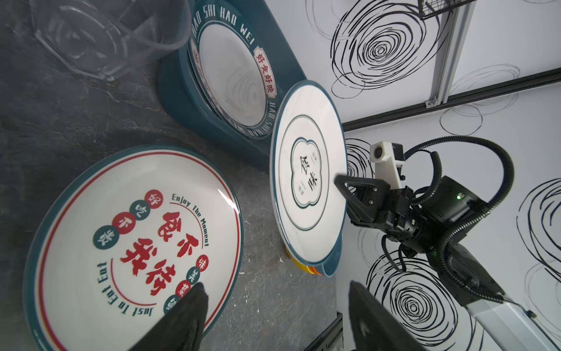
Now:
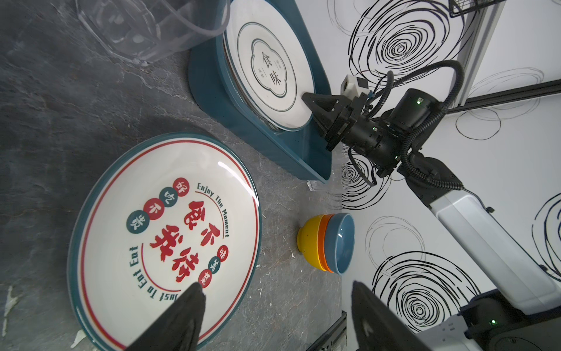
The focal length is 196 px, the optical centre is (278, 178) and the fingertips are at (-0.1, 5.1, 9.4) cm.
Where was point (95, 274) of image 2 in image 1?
[56, 293]
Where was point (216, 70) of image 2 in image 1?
[182, 81]
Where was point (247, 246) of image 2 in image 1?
[229, 254]
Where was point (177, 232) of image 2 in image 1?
[150, 245]
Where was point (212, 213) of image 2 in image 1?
[189, 223]
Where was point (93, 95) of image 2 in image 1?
[54, 112]
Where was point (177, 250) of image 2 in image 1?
[151, 263]
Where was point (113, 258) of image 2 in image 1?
[78, 275]
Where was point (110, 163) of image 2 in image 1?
[73, 179]
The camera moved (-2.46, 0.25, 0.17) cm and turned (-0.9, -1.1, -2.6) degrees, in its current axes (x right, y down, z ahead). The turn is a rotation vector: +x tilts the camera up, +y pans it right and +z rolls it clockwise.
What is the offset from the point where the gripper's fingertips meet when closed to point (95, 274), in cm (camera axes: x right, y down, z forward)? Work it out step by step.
In image 1: (56, 293)
Lens distortion: small
Corrected for the turn = (56, 293) rotated by (0.9, 1.1, 2.6) degrees = (62, 277)
Shift in x = 62 - 95 = -33 px
Pixels from centre = 62 - 278 = -216 px
Depth = (focal length * move right - pixels from centre * move ahead) / shift = (196 * (-2.46) - (-216) * 0.17) / (-33) = (-482.16 - (-36.72)) / (-33) = -445.44 / (-33) = 13.5 cm
Right of the camera ≈ -12.7 cm
Down from the camera ≈ 6.2 cm
Offset = (right, down, depth) - fingertips = (-12.7, 6.2, 13.5) - (-0.1, 5.1, 9.4) = (-12.6, 1.1, 4.1) cm
Between the fingers? no
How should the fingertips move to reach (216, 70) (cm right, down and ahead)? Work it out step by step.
In image 1: (182, 81)
Lens distortion: small
Corrected for the turn = (182, 81) rotated by (0.9, 1.1, 2.6) degrees = (190, 74)
Shift in x = 190 - 216 = -26 px
Pixels from centre = 190 - 278 = -88 px
Depth = (focal length * move right - pixels from centre * move ahead) / shift = (196 * (-2.46) - (-88) * 0.17) / (-26) = (-482.16 - (-14.96)) / (-26) = -467.2 / (-26) = 18.0 cm
Right of the camera ≈ -5.7 cm
Down from the camera ≈ -9.3 cm
Offset = (right, down, depth) - fingertips = (-5.7, -9.3, 18.0) - (-0.1, 5.1, 9.4) = (-5.6, -14.4, 8.6) cm
Between the fingers? no
